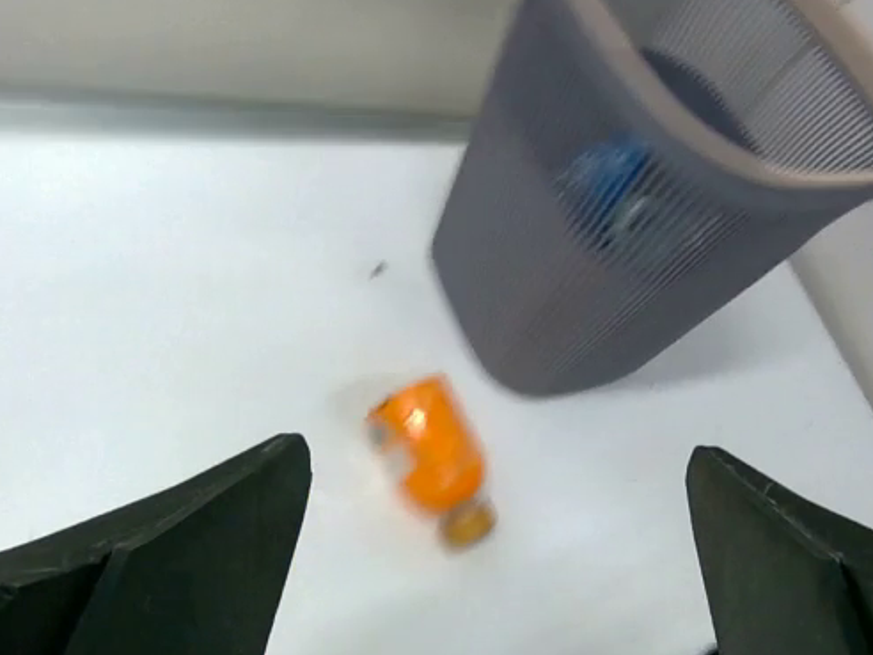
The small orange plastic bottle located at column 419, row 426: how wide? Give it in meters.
Approx. 0.061 meters.
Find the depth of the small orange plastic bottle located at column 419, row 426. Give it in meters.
Approx. 0.474 meters.
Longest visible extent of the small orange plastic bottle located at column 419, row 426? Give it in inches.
Approx. 4.6 inches.
